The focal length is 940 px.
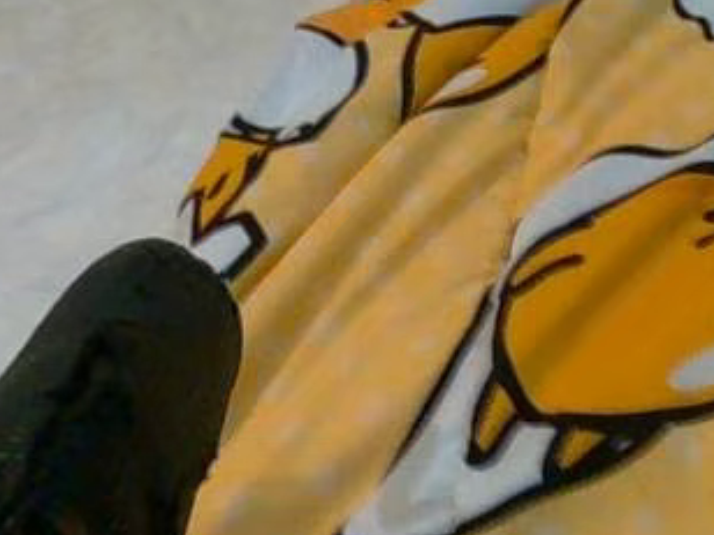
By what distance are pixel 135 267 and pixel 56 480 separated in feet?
0.101

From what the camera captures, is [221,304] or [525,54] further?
[525,54]

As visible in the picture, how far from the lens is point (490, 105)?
402 millimetres

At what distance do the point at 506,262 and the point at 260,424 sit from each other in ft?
0.338

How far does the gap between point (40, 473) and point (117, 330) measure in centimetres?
1.8

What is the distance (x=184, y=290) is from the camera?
9.6 centimetres

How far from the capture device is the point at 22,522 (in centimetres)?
6.5

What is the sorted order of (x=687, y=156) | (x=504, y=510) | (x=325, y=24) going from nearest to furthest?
1. (x=504, y=510)
2. (x=687, y=156)
3. (x=325, y=24)

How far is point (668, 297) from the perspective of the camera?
1.001 feet

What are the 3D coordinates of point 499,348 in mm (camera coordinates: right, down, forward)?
(47, 27, 306)

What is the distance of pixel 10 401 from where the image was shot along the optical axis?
7.4 centimetres

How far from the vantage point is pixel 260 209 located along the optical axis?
37.6cm

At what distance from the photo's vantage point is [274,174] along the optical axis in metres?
0.387

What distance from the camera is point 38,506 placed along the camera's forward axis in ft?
0.217

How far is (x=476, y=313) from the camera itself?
0.324 metres

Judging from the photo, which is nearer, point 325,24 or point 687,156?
point 687,156

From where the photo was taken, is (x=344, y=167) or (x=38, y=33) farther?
(x=38, y=33)

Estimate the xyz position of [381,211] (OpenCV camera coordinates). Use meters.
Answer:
(0.010, -0.022, 0.372)

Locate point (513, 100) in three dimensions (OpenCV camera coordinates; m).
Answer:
(0.068, -0.073, 0.405)

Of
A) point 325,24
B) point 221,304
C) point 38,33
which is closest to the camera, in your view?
point 221,304

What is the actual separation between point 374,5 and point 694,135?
20.7cm

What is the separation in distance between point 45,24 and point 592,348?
0.580 m

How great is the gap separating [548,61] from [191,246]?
179 millimetres
